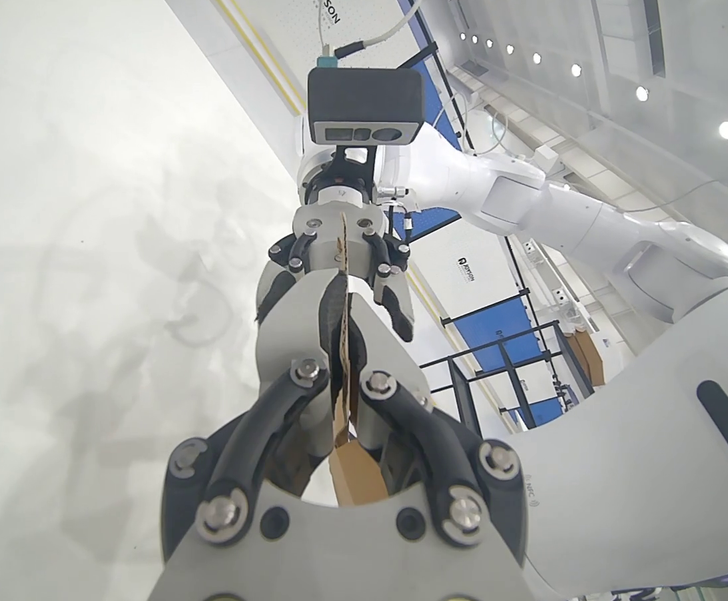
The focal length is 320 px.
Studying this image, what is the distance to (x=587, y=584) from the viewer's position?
0.363m

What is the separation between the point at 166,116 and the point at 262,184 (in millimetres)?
167

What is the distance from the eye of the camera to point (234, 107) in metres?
0.506

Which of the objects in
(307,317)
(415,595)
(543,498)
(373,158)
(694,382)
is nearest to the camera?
(415,595)

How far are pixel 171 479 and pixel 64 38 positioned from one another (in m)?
0.413

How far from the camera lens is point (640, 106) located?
411.3 centimetres

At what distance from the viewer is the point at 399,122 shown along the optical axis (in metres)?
0.180

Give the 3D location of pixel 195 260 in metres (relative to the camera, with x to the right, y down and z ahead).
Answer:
(-0.173, -0.041, 0.317)

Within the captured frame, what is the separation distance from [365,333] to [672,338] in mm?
426

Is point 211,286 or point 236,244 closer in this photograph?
point 211,286

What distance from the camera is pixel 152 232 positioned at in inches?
11.01

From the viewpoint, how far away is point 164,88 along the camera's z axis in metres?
0.361

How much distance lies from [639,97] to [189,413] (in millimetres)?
6015

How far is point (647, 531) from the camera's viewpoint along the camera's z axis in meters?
0.310

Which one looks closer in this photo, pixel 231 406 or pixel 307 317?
pixel 307 317

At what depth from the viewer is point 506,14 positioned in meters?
5.197

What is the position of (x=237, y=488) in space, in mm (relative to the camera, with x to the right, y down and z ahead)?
(-25, 37, 60)

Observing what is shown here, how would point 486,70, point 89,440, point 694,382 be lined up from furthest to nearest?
point 486,70
point 694,382
point 89,440

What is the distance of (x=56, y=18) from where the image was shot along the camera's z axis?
0.248m

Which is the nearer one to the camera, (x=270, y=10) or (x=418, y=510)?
(x=418, y=510)

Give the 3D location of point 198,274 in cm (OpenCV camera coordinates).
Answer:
(-16.8, -2.6, 31.4)

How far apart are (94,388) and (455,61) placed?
7.992m

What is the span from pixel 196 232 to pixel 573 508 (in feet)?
1.758
